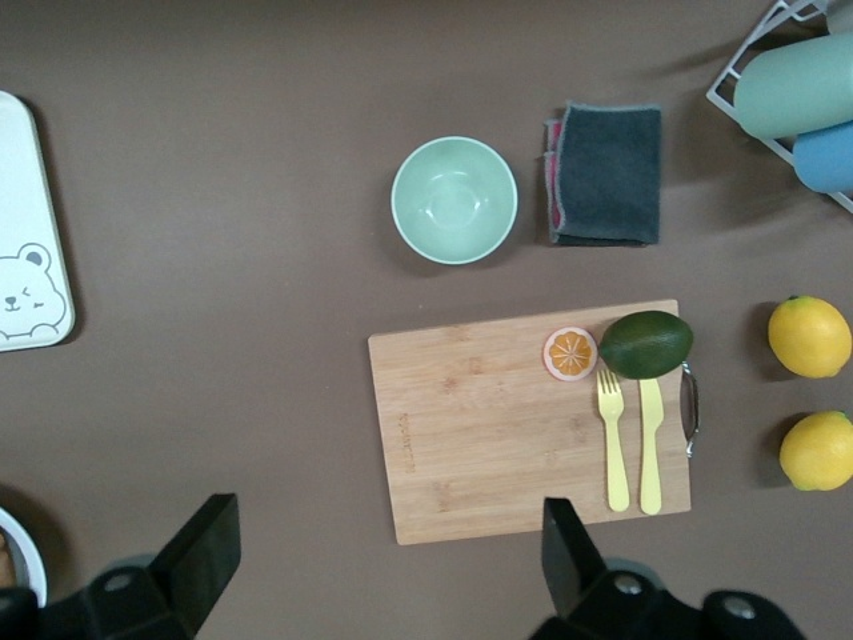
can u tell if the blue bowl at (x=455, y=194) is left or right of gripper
Horizontally, the blue bowl at (x=455, y=194) is offset from the gripper to the right.
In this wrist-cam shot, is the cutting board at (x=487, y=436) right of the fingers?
Yes.
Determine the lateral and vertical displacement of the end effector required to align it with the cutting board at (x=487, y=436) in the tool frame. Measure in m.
Aligning the claw with the cutting board at (x=487, y=436) in gripper coordinates takes 0.076 meters to the right and 0.110 meters down.
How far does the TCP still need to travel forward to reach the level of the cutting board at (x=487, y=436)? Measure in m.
Measured along the approach axis, the fingertips are short of the cutting board at (x=487, y=436) by 0.385 meters.
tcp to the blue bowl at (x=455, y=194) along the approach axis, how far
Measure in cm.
Along where the gripper points, the separation between its tips and the blue bowl at (x=455, y=194) is 38.8 centimeters.
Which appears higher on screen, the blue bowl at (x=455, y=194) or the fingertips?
The blue bowl at (x=455, y=194) is higher in the photo.
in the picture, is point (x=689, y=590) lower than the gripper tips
Yes.
